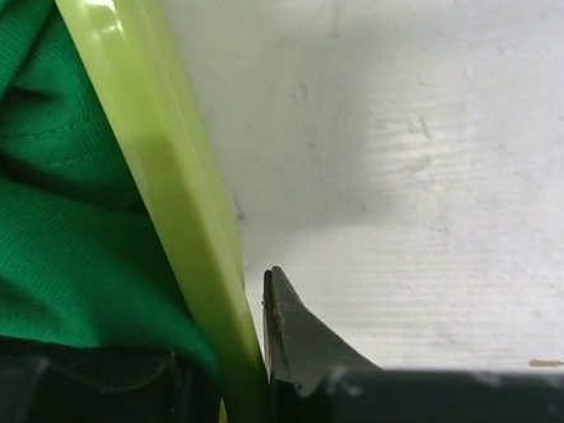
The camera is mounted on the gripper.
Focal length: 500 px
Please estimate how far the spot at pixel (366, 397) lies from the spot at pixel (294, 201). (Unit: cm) approximately 13.2 centimetres
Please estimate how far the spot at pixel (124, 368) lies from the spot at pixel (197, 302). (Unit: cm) approximately 2.5 centimetres
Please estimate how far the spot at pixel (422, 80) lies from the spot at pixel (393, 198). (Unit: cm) approximately 3.8 centimetres
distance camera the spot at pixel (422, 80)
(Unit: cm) approximately 13.9 centimetres
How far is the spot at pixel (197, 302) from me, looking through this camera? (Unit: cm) approximately 9.5 centimetres
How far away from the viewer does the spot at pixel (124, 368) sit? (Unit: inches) approximately 2.8 inches
